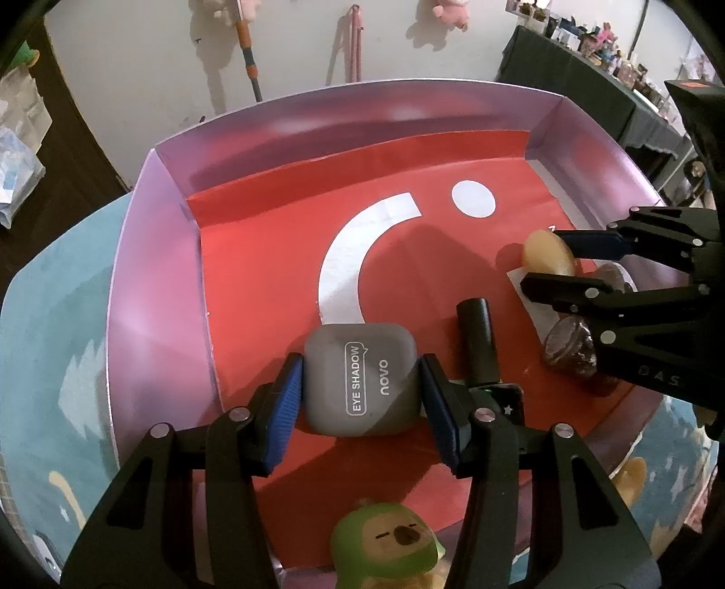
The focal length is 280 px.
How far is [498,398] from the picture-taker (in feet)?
0.333

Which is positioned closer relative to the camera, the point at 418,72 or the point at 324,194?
the point at 324,194

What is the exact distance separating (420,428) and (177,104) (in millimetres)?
1180

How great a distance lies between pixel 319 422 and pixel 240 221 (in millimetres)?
126

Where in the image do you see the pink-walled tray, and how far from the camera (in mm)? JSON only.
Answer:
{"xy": [154, 290], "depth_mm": 95}

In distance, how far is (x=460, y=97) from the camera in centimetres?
14.5

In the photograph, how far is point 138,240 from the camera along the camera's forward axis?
89 mm

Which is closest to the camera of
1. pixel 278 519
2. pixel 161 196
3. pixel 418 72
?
pixel 278 519

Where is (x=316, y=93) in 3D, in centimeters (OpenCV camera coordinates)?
(-2.3, -10.4, 12.2)

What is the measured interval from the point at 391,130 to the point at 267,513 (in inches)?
8.79

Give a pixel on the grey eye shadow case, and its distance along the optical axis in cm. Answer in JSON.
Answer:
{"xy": [360, 378], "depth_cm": 10.7}

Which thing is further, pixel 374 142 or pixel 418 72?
pixel 418 72

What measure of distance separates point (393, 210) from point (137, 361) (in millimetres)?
155

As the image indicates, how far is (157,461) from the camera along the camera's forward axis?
49 mm

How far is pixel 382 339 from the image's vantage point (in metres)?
0.116

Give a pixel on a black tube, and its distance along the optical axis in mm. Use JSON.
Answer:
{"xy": [476, 335], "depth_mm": 119}

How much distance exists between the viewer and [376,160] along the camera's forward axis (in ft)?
0.535

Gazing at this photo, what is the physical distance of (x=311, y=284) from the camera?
14.6cm

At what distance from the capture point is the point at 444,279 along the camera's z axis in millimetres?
149

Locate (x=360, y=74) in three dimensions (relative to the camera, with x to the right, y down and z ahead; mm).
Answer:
(4, -847, 865)
